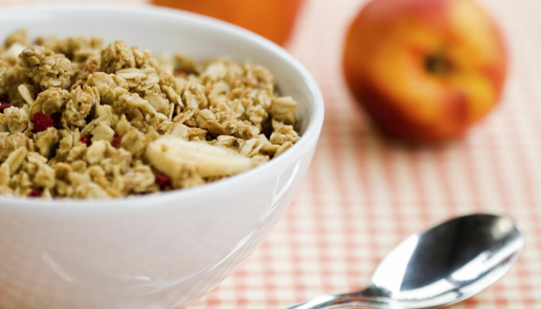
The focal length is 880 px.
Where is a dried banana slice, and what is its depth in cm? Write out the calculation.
Location: (195, 158)
Opposite edges: (146, 152), (255, 165)
Span in the image = √((255 - 146)² + (165 - 152)²) = 110 px
Physical span ≈ 3.3 cm
Depth = focal length · physical span / span in the image = 880 · 3.3 / 110 = 26.4 cm
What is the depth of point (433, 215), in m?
0.395
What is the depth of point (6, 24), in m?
0.332
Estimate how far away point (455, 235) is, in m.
0.359
